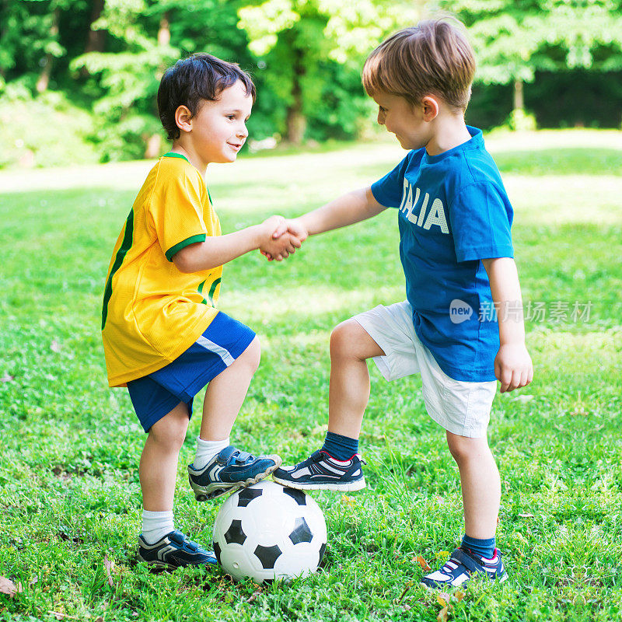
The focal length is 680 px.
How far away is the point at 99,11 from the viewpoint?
2964cm

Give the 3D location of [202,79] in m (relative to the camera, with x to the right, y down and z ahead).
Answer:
(-0.40, -0.86, 2.54)

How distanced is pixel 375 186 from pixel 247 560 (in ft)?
5.15

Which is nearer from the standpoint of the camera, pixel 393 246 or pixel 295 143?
pixel 393 246

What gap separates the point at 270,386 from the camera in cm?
437

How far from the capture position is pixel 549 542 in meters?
2.73

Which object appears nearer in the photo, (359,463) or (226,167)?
(359,463)

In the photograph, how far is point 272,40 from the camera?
25.7 meters

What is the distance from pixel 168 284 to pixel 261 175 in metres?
14.6

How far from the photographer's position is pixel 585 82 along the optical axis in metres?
33.7

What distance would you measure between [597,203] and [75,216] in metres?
8.22

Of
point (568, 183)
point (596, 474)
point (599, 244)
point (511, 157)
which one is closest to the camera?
point (596, 474)

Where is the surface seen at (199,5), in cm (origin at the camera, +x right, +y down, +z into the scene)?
(-439, -1204, 2689)

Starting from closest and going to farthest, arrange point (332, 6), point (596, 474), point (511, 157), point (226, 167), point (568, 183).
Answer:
point (596, 474) → point (568, 183) → point (511, 157) → point (226, 167) → point (332, 6)

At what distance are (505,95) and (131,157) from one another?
744 inches

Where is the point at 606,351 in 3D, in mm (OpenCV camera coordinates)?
(2065, 285, 4770)

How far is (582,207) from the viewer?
993 cm

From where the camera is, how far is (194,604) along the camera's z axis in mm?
2396

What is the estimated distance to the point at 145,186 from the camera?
2.53 meters

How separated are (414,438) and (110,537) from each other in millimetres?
1610

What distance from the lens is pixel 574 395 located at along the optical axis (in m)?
4.08

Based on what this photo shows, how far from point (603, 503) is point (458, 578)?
88 cm
